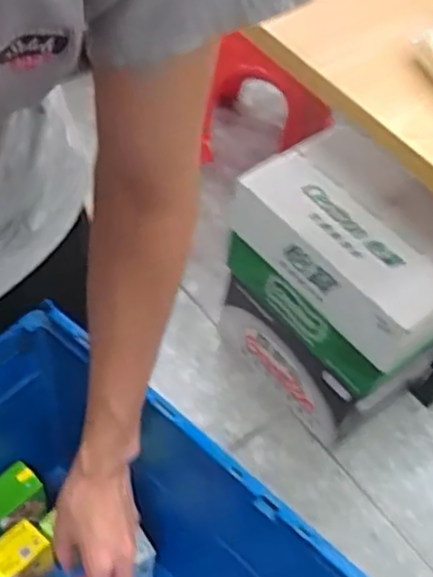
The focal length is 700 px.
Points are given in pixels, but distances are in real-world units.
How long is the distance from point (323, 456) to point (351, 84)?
0.743m

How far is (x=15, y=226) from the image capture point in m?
0.656

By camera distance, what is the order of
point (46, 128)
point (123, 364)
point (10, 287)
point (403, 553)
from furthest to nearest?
point (403, 553) > point (10, 287) > point (46, 128) > point (123, 364)

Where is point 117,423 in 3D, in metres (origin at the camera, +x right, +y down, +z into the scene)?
(-0.079, 0.108, 0.551)

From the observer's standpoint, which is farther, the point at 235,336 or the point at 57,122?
the point at 235,336

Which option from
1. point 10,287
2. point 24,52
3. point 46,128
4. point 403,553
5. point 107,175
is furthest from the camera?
point 403,553

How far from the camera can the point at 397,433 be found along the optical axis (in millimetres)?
1432

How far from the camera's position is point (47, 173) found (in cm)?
65.8

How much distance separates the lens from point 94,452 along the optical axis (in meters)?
0.553

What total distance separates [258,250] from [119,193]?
0.774 meters

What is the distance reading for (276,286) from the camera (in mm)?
1229

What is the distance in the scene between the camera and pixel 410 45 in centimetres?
98.3

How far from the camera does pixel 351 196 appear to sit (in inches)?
46.31

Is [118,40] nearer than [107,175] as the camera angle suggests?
Yes

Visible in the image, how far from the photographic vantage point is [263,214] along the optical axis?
1189 mm

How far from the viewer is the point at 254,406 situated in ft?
4.745

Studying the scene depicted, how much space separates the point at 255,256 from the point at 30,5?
36.99 inches

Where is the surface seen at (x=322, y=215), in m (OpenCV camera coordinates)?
(0.168, -0.115, 1.146)

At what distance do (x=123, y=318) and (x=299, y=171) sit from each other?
29.48 inches

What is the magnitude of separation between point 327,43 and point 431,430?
81.8 centimetres

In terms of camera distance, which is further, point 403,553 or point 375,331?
point 403,553

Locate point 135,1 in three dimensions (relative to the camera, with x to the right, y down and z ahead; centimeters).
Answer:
(-3.9, -13.5, 34.5)

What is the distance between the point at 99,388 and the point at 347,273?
0.627m
